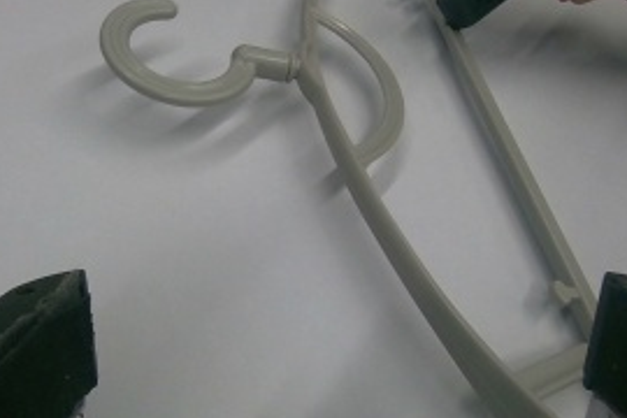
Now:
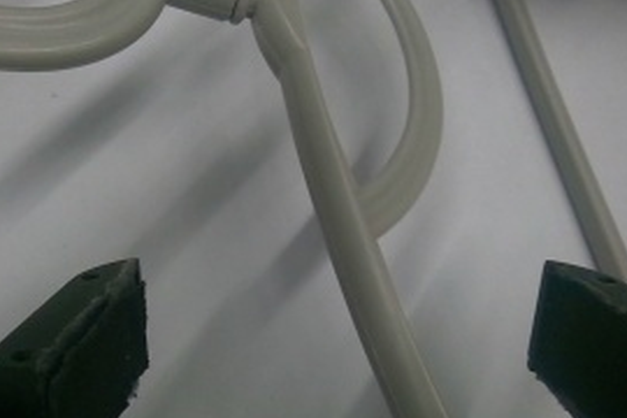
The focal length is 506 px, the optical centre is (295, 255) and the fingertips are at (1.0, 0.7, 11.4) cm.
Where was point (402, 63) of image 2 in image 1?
[380, 88]
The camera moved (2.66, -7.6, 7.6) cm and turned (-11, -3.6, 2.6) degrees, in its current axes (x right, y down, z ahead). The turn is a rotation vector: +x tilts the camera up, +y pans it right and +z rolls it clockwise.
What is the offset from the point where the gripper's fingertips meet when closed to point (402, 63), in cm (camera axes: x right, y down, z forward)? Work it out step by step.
In image 1: (380, 88)
Lens distortion: small
Corrected for the turn = (380, 88) rotated by (11, 3.6, -2.6) degrees = (412, -37)
Shift in y = -37 - 63 = -100 px
Pixels from centre = -37 - 255 = -292 px
Depth = (focal length · move down - pixels from centre · move ahead) / shift = (506 · (-7.6) - (-292) · 7.6) / (-100) = (-3845.6 - (-2219.2)) / (-100) = -1626.4 / (-100) = 16.3 cm
Right of the camera = (x - centre x) · depth / focal length = (402 - 295) · 16.3 / 506 = 3.4 cm
Down from the camera = (y - centre y) · depth / focal length = (63 - 255) · 16.3 / 506 = -6.2 cm
Offset = (right, down, depth) - fingertips = (3.4, -6.2, 16.3) - (1.0, 0.7, 11.4) = (2.4, -6.9, 4.9) cm
Between the fingers? no
